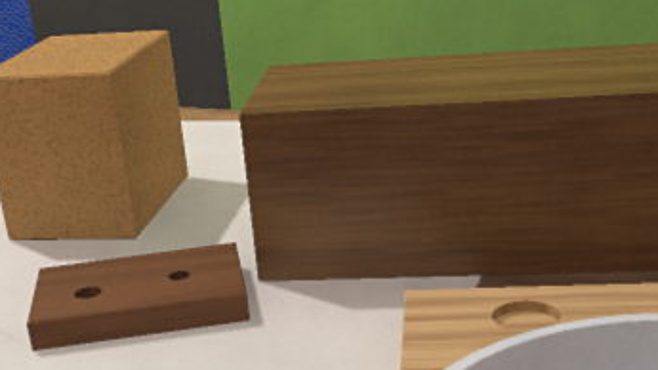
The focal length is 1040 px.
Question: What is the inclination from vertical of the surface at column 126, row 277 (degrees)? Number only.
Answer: 90

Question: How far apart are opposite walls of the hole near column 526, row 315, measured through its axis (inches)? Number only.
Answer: 0.7

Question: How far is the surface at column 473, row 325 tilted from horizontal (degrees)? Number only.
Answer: 0

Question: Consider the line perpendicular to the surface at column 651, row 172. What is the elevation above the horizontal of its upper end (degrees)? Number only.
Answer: 0

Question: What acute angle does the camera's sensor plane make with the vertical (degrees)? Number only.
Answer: 19

